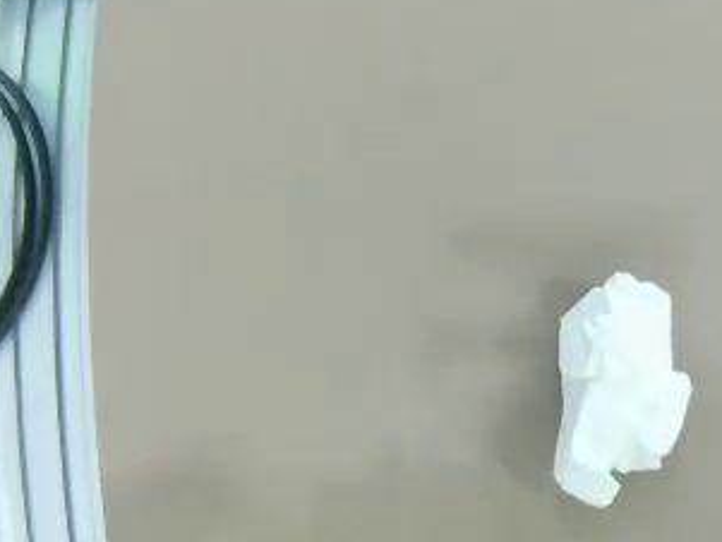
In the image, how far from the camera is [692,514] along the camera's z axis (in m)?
0.272

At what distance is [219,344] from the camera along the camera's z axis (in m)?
0.313

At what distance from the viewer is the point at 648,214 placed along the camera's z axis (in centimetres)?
28.8

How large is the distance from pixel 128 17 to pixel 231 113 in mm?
66

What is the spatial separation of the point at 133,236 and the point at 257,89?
7.1 cm

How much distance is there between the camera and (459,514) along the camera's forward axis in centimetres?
28.8

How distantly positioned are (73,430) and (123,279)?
191mm

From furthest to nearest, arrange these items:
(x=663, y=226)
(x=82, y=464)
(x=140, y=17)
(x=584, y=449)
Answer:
(x=82, y=464), (x=140, y=17), (x=663, y=226), (x=584, y=449)

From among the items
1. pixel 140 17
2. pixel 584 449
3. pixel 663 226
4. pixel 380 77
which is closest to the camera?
pixel 584 449

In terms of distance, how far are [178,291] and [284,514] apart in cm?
9.0

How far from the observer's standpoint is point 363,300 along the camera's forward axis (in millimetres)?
304

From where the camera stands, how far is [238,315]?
31.3 cm

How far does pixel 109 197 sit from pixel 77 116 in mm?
203

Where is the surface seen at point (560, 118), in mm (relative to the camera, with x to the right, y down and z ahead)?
(68, -55, 298)

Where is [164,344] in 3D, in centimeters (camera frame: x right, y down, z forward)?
(-7.3, 2.5, 31.8)

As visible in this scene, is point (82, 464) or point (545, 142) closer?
point (545, 142)

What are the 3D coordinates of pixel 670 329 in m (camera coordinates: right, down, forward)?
(0.104, 0.019, 0.281)

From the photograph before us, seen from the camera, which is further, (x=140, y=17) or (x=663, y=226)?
(x=140, y=17)

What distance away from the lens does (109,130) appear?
33.3 cm

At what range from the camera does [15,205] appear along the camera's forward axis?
0.499 m

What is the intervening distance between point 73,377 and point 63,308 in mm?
41

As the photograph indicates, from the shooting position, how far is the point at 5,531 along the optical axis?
0.479 metres

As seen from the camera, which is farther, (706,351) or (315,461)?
(315,461)
